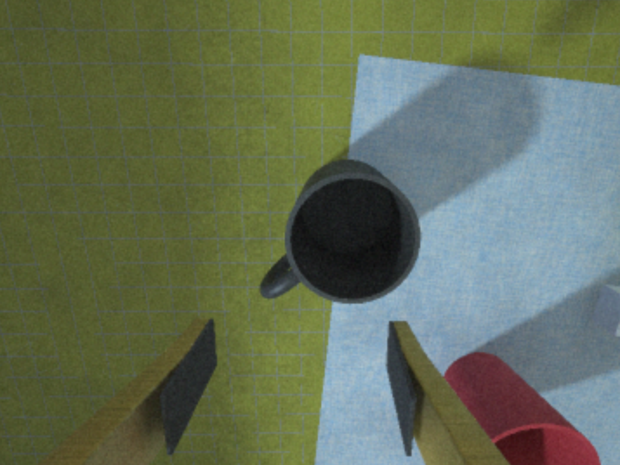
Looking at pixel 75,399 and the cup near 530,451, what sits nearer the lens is the cup near 530,451.
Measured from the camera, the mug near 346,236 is 31.0 cm away.
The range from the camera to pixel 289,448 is 36.6 cm.
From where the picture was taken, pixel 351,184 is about 30.1 cm away.
